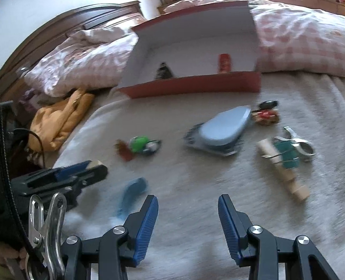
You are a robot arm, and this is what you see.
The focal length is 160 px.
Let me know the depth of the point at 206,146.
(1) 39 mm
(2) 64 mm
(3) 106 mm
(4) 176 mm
4

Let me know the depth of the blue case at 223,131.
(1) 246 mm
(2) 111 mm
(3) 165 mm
3

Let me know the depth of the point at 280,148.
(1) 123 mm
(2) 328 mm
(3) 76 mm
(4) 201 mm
1

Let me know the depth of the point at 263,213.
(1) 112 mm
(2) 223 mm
1

